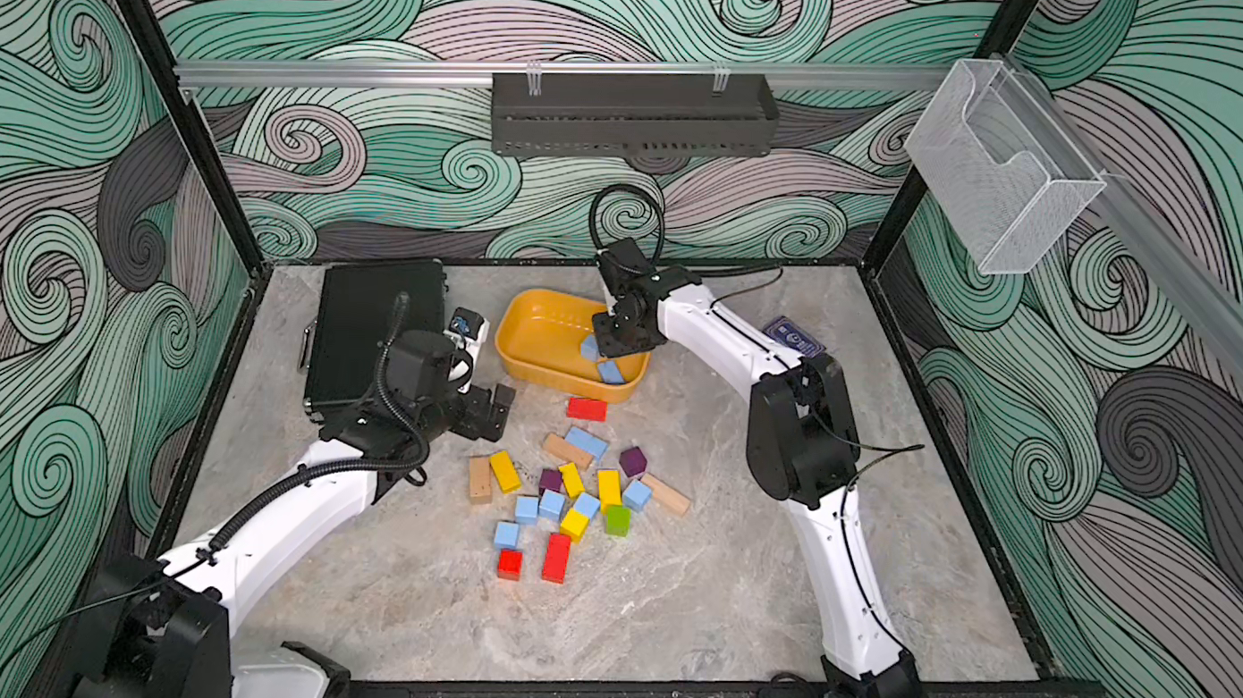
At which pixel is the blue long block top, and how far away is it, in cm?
(587, 441), 98.3 cm
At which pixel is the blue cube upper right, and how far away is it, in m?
(638, 494), 0.916 m
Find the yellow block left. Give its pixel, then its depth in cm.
(503, 463), 96.0 cm
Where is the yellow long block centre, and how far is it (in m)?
(609, 487), 0.933 m
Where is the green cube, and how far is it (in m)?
(617, 521), 0.916 m
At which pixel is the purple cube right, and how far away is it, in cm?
(632, 461), 95.1 cm
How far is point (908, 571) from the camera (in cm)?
86.8
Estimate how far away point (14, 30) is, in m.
0.709
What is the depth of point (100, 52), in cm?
84.6
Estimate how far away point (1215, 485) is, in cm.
65.3
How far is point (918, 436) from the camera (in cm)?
99.8
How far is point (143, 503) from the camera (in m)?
0.931
